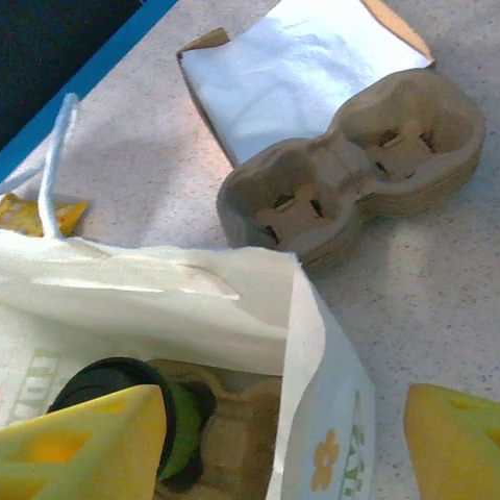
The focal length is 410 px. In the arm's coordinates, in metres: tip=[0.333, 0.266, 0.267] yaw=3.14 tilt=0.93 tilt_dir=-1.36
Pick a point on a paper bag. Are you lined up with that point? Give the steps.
Paper bag: at (45, 328)
Spot straight below the gripper: (373, 431)
Gap right in the picture ≈ -0.185 m
Gap up in the picture ≈ 0.059 m
Picture right, in the arm's axes = (cos(yaw), sin(yaw)) = (cos(3.14), sin(3.14)) = (-1.000, 0.002)
Picture up, in the arm's axes = (-sin(yaw), cos(yaw)) = (-0.002, -1.000)
Move = gap right × picture right + gap up × picture up = -0.185 × (-1.000, 0.002) + 0.059 × (-0.002, -1.000) = (0.185, -0.059) m
Goal = tip + move = (0.333, 0.266) + (0.185, -0.059) = (0.518, 0.207) m
Distance to move = √(0.185² + (-0.059)²) = 0.194 m
Lined up (within 0.02 m)? 0.194 ≥ 0.02, so no
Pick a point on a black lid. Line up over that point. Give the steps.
Black lid: at (107, 375)
Spot straight below the gripper: (373, 431)
Gap right in the picture ≈ -0.145 m
Gap up in the picture ≈ 0.031 m
Picture right, in the arm's axes = (cos(yaw), sin(yaw)) = (cos(3.14), sin(3.14)) = (-1.000, 0.002)
Picture up, in the arm's axes = (-sin(yaw), cos(yaw)) = (-0.002, -1.000)
Move = gap right × picture right + gap up × picture up = -0.145 × (-1.000, 0.002) + 0.031 × (-0.002, -1.000) = (0.145, -0.031) m
Goal = tip + move = (0.333, 0.266) + (0.145, -0.031) = (0.478, 0.235) m
Distance to move = √(0.145² + (-0.031)²) = 0.148 m
Already lined up (within 0.02 m)? 0.148 ≥ 0.02, so no
